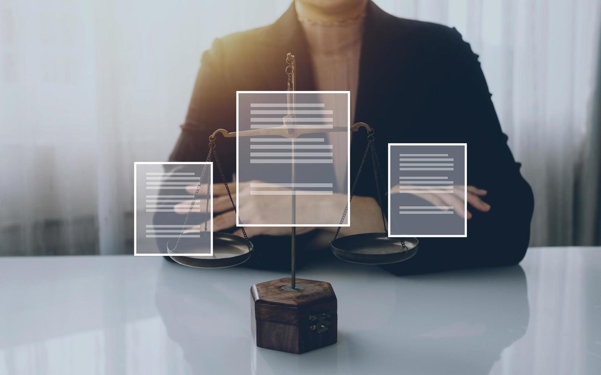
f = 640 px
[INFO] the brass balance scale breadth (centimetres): 24
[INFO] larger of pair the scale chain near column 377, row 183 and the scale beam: scale beam
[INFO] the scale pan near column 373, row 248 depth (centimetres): 69
